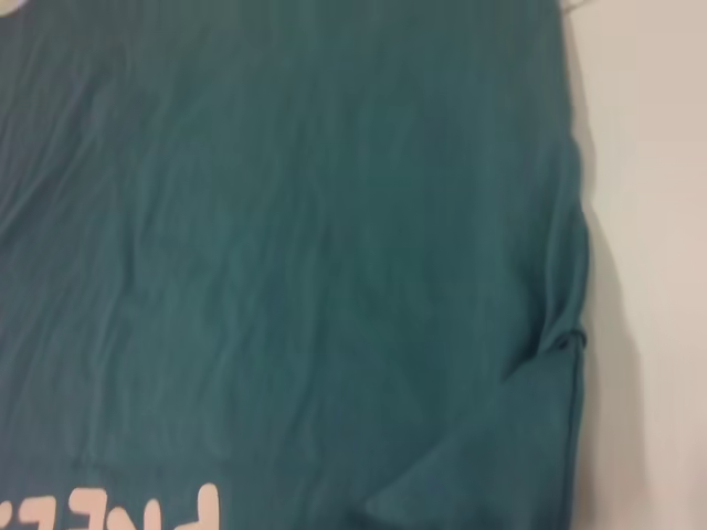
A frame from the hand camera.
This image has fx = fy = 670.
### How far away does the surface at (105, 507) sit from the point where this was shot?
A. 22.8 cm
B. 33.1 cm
B

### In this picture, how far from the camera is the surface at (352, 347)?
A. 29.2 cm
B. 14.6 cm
A

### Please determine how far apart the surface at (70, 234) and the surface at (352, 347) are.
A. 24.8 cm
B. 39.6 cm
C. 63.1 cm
A

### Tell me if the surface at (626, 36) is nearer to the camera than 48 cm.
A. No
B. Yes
B

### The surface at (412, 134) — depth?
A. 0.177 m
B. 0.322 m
B

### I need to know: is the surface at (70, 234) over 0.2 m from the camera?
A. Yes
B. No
A

